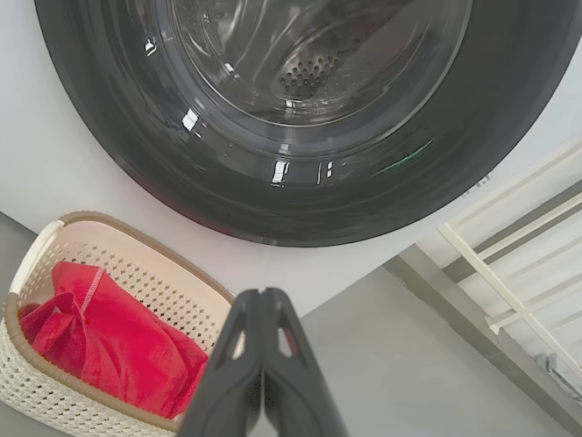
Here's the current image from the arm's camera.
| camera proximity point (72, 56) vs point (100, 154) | point (72, 56) |
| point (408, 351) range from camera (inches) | 52.6 |
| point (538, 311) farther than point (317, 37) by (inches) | 56.9 |
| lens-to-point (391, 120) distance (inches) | 19.3 |
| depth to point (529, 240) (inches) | 69.6 |
